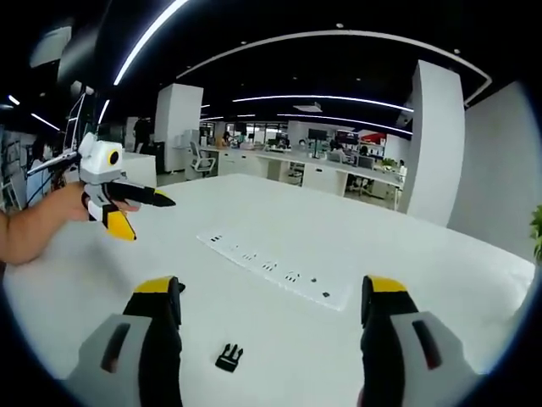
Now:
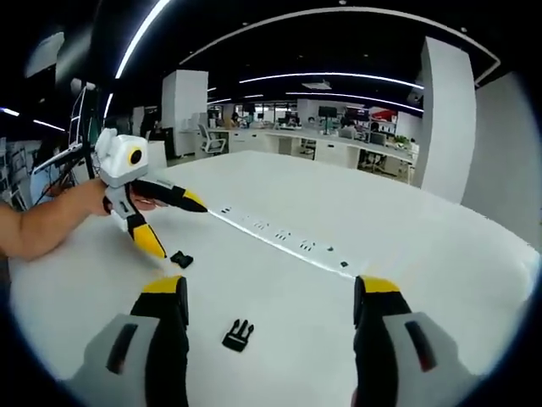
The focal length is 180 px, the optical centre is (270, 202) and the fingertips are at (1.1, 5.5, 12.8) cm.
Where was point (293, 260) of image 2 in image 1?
[279, 291]
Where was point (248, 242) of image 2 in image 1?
[236, 271]
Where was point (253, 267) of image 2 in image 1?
[242, 296]
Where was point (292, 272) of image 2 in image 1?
[278, 302]
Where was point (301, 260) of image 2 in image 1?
[287, 291]
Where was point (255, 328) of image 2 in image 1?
[244, 351]
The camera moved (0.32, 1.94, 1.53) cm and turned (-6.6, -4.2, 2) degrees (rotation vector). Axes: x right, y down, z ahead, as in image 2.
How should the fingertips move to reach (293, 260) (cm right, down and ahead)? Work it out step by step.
In image 1: (279, 291)
Lens distortion: small
With the camera's turn undone = (279, 291) rotated by (6.6, 4.2, -2) degrees = (294, 266)
Parallax in y = 266 − 260 = 6 px, too small to triangulate
Depth by eye ≈ 22.0 cm
Right of the camera ≈ 2.9 cm
Down from the camera ≈ 7.5 cm
From the fingertips = (right, down, depth) − fingertips = (2.9, 7.5, 22.0) − (1.1, 5.5, 12.8) = (1.8, 2.0, 9.2) cm
Between the fingers? no
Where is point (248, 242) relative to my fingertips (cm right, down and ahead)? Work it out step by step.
In image 1: (236, 271)
Lens distortion: small
With the camera's turn undone = (236, 271) rotated by (6.6, 4.2, -2) degrees = (252, 248)
Parallax in y = 248 − 242 = 6 px, too small to triangulate
Depth by eye ≈ 25.2 cm
Right of the camera ≈ -3.2 cm
Down from the camera ≈ 5.7 cm
From the fingertips = (right, down, depth) − fingertips = (-3.2, 5.7, 25.2) − (1.1, 5.5, 12.8) = (-4.3, 0.2, 12.4) cm
Between the fingers? no
